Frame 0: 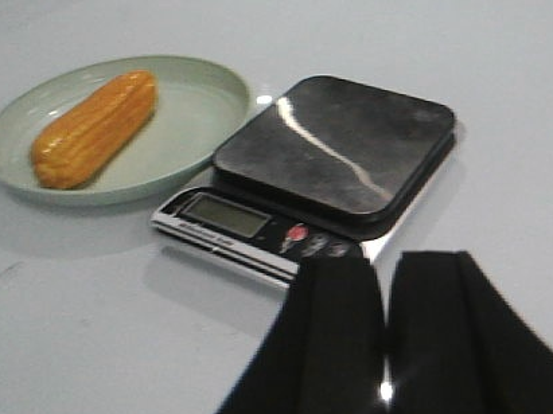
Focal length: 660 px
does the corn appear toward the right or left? Left.
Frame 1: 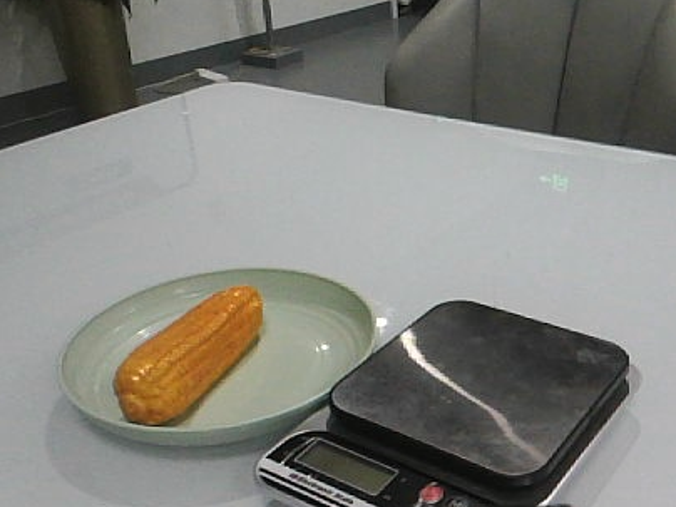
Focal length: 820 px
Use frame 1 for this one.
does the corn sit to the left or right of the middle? Left.
